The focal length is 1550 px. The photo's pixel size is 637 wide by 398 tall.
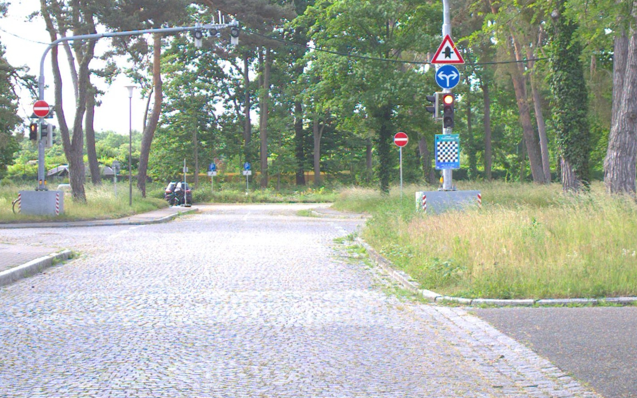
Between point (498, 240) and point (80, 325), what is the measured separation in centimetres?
831

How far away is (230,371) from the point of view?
12.2 meters

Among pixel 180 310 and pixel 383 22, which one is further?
pixel 383 22

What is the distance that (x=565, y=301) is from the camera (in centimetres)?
1886

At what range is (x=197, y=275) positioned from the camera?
23.4 m

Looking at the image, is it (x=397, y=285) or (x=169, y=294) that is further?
(x=397, y=285)

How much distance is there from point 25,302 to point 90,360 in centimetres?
686

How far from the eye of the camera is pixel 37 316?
17062 millimetres

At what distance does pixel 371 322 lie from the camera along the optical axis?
15.9m

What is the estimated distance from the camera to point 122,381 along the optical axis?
11398mm

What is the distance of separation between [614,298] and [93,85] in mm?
45567

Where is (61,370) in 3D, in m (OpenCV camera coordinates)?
(-1.99, 1.33, 12.04)

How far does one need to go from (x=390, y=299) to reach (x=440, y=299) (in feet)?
3.02

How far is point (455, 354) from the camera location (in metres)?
13.7

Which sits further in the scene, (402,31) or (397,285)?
(402,31)

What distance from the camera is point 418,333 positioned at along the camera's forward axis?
49.6ft

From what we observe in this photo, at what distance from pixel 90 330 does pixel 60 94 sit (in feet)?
133

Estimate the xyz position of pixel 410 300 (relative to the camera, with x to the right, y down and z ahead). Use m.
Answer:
(1.17, 1.28, 19.84)

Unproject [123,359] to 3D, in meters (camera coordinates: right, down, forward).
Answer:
(-1.60, 1.31, 12.74)

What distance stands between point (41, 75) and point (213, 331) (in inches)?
1775

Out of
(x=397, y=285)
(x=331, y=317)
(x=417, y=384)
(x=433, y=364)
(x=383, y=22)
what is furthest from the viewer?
(x=383, y=22)

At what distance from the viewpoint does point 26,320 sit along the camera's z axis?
1650 centimetres

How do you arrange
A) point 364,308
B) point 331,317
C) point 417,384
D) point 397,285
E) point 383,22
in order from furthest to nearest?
point 383,22 → point 397,285 → point 364,308 → point 331,317 → point 417,384
